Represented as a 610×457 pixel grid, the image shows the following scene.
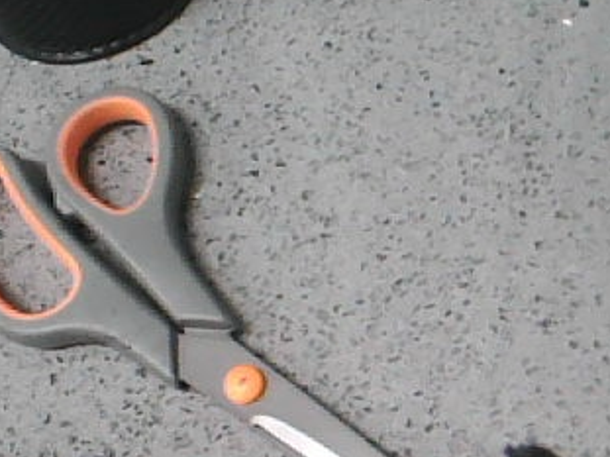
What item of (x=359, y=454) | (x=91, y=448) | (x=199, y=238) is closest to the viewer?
(x=359, y=454)

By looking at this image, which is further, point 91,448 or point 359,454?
point 91,448

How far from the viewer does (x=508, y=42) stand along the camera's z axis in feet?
0.936

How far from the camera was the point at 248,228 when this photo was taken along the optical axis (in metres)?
0.271

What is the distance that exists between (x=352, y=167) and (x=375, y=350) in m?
0.058

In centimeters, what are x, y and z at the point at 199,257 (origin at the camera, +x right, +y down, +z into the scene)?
(-3.0, 0.8, 26.9)

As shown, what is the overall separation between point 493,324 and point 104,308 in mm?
101

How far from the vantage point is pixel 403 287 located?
0.817ft

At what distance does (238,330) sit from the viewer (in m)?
0.253

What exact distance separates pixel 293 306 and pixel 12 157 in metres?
0.101

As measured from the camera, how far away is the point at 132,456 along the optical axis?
0.792ft

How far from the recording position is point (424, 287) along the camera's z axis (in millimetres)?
248

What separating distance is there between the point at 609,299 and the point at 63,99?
0.184 m

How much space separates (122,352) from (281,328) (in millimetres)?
42

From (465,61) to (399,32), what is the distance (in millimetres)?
25

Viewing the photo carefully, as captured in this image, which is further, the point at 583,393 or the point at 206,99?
the point at 206,99

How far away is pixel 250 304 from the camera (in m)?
0.257

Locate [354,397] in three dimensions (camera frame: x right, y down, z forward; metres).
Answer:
(0.012, 0.042, 0.236)

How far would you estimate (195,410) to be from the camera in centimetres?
24.4

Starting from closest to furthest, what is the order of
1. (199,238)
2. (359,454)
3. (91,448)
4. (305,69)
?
1. (359,454)
2. (91,448)
3. (199,238)
4. (305,69)

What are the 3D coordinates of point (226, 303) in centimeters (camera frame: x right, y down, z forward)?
(-2.1, 2.0, 25.9)

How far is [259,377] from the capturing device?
0.235m

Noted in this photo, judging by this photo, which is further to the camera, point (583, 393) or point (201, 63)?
point (201, 63)
